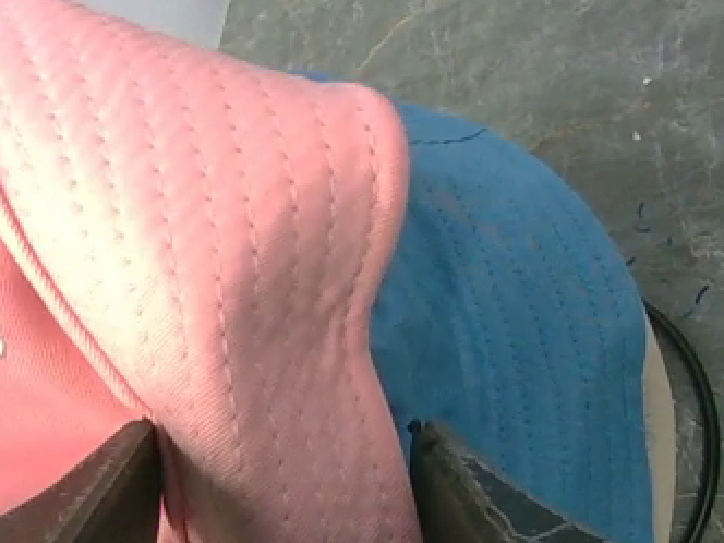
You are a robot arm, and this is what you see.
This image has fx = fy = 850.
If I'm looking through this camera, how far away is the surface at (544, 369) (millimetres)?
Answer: about 193 millimetres
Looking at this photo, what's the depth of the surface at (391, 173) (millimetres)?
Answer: about 135 millimetres
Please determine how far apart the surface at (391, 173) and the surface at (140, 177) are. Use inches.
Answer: about 1.5 inches
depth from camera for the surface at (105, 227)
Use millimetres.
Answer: about 123 millimetres
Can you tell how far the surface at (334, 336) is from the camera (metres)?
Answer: about 0.131 metres
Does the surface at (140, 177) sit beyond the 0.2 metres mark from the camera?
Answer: no
